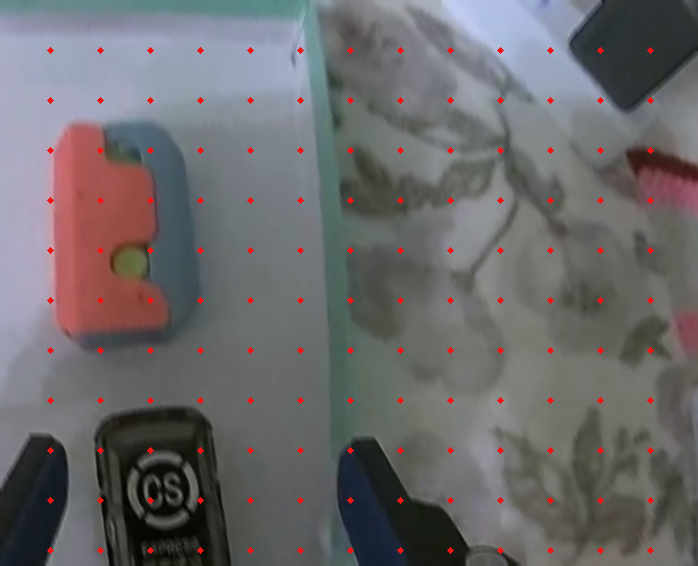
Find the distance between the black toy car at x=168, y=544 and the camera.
5.0 inches.

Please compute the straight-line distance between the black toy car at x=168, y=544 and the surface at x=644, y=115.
9.9 inches.

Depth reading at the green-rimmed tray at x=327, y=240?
6.9 inches.

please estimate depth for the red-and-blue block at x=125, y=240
6.1 inches.

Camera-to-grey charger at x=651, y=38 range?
8.0 inches.

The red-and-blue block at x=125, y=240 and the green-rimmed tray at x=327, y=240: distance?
2.3 inches.

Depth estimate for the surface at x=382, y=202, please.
8.3 inches.

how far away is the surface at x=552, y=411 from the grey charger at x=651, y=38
5.8 inches.

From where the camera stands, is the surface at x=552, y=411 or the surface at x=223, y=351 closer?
The surface at x=223, y=351.

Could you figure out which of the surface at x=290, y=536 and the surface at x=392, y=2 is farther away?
The surface at x=392, y=2.

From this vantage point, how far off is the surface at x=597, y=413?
8.4 inches.

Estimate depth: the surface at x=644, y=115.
9.5 inches.

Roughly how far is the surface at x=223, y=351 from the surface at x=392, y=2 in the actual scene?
7.0 inches.

